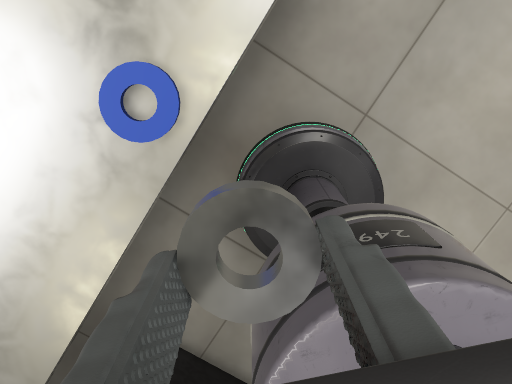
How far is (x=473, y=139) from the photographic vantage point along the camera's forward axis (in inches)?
59.09

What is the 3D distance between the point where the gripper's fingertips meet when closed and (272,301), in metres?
0.018

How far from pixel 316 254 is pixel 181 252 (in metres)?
0.052

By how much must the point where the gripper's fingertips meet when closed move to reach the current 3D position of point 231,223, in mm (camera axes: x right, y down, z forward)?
(-8, -16, -12)

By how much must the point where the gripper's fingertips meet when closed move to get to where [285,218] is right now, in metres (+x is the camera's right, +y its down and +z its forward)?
(0.013, -0.018, -0.013)

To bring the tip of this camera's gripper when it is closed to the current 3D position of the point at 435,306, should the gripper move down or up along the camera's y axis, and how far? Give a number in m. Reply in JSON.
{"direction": "down", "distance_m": 0.075}

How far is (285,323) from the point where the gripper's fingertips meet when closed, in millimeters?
299

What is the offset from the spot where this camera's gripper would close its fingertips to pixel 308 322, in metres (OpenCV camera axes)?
(0.050, 0.094, 0.240)

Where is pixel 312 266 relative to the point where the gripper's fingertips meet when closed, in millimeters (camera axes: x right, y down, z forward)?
(23, 1, -8)

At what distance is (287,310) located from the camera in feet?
0.591

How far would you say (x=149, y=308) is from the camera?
0.135m

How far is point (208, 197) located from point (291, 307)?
55 millimetres

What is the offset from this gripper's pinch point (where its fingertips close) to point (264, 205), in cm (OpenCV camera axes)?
(0.5, -2.3, -1.4)

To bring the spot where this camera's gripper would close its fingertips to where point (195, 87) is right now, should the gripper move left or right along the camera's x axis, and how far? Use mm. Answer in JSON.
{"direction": "left", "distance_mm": 75}

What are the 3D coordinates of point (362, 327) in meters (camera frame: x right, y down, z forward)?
(0.024, 0.030, 0.101)

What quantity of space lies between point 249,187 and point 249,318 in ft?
0.175

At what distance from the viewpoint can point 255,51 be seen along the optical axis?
1426 mm

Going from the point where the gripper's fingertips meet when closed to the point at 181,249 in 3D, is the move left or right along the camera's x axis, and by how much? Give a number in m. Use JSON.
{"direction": "left", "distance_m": 0.027}

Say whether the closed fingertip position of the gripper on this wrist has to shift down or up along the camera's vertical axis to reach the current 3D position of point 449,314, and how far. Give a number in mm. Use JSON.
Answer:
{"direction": "down", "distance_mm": 83}

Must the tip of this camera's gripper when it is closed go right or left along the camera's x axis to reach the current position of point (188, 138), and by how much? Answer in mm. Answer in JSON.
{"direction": "left", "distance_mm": 86}
